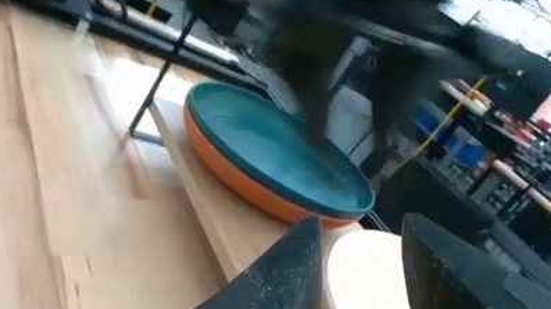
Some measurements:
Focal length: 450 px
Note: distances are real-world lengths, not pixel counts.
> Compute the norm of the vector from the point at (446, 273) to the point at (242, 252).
244 millimetres.
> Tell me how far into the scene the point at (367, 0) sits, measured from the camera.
191 millimetres.
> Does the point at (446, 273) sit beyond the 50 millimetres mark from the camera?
Yes.
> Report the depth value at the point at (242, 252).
311 millimetres.
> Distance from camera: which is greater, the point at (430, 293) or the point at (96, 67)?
The point at (96, 67).
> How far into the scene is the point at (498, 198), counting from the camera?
2647 millimetres.
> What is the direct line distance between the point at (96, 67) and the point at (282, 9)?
415 millimetres.
